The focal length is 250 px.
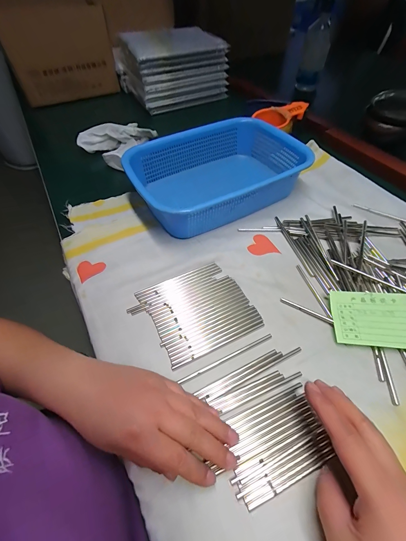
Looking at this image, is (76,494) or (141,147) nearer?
(76,494)

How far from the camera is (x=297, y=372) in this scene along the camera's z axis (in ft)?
0.873

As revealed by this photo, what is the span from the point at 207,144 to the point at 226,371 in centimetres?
42.3

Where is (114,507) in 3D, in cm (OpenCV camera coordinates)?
(-8.3, 22.1, 22.9)

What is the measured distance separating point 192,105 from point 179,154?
0.344 meters

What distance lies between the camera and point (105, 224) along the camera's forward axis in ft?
1.364

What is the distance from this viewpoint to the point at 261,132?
496mm

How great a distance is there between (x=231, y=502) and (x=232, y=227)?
1.099ft

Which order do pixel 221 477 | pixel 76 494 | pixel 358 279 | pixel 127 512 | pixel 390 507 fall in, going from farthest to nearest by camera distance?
pixel 358 279, pixel 127 512, pixel 221 477, pixel 76 494, pixel 390 507

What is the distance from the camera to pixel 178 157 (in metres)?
0.474

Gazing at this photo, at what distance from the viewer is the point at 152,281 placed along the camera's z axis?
339 millimetres

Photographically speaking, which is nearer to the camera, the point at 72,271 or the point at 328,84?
the point at 72,271

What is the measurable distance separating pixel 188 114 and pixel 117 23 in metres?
0.317

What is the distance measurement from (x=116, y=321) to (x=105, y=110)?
33.67 inches

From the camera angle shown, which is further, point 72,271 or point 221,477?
point 72,271

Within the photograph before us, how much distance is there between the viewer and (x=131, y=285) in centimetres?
33.6

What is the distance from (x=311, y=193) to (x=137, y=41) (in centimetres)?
65.7

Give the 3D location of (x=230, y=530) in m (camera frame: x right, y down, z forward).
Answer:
(0.022, 0.207, 0.196)

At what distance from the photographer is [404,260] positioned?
34.5cm

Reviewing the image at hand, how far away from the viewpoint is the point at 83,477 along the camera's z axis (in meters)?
0.209

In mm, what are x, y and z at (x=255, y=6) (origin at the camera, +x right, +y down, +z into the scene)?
(185, -934, 866)

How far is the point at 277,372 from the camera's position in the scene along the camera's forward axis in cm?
26.7

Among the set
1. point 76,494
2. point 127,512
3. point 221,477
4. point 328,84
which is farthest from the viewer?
point 328,84
